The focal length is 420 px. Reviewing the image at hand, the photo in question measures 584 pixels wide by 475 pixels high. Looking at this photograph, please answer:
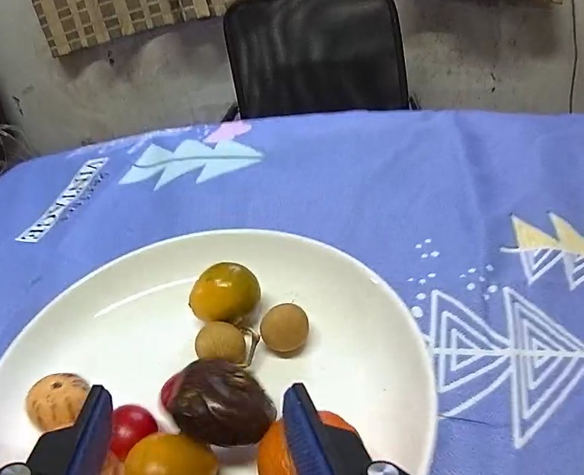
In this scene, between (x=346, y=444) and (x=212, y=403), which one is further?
(x=212, y=403)

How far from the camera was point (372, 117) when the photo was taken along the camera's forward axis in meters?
0.459

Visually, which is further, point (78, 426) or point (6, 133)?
point (6, 133)

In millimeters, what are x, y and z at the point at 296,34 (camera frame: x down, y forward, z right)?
(-493, 928, 33)

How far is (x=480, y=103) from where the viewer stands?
1150mm

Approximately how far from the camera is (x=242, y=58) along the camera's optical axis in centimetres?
97.8

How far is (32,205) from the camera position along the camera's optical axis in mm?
451

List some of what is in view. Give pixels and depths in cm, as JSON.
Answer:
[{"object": "dark brown fruit", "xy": [222, 403], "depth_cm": 15.9}]

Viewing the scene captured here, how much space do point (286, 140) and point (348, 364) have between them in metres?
0.286

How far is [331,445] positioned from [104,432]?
0.195ft

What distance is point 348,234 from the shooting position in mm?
316

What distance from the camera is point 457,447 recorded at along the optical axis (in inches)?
7.00

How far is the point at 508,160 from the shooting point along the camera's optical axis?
0.353 m

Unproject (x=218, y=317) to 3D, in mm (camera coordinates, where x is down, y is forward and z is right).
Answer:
(46, 232, -42)

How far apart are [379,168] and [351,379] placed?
0.735ft

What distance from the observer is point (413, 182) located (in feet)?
1.157

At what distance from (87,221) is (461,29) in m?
1.134

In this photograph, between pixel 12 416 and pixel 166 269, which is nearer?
pixel 12 416
